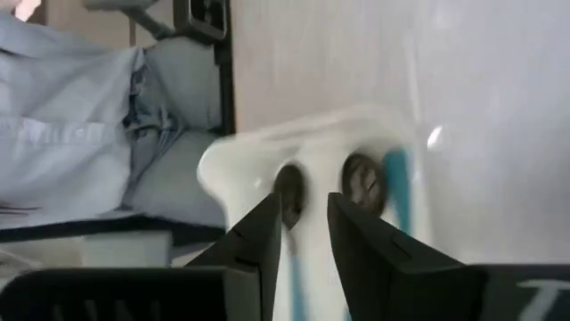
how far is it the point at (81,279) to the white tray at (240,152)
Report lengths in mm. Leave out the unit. 168
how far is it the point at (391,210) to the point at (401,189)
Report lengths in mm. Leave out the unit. 17
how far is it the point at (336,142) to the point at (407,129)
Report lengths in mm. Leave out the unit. 54
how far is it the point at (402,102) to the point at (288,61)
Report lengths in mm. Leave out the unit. 110
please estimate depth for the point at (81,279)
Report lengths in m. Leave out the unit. 0.035
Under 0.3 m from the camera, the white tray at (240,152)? yes
